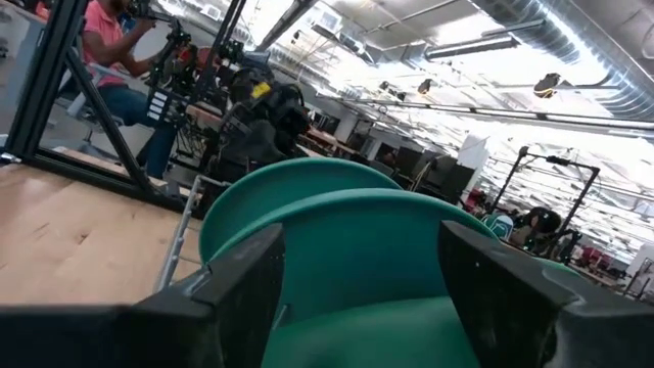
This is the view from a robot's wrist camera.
Input: How far off is the plates seen at (337, 235) from whoever took this picture in centimeters? Tell me briefly.
Output: Roughly 13.2 centimetres.
Input: How far off is pixel (29, 297) from whoever took this picture in centimeters? Tell me briefly.
Output: Roughly 32.8 centimetres.
Input: How far off is pixel (482, 322) from whoever took this picture in centimeters? Tell me briefly.
Output: Roughly 8.0 centimetres.
Input: How far off is pixel (368, 85) from whoever took this picture in centimeters? Tell me briefly.
Output: Roughly 539.2 centimetres.
Input: How far off is pixel (332, 21) from whoever took this picture in centimeters? Tell me briefly.
Output: Roughly 501.2 centimetres.
Input: How far off is pixel (336, 257) from whoever took this picture in centimeters? Tell me briefly.
Output: Roughly 13.4 centimetres.
